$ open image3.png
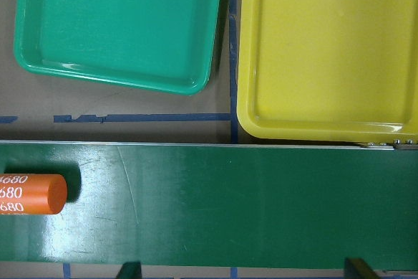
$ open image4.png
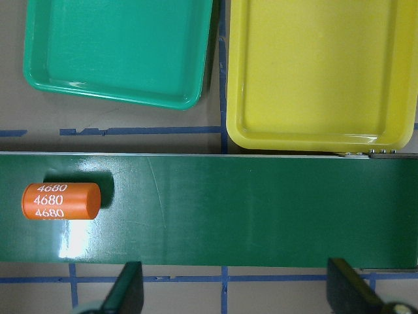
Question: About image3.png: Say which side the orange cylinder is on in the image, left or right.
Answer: Left.

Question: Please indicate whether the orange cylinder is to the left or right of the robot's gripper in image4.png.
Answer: Left.

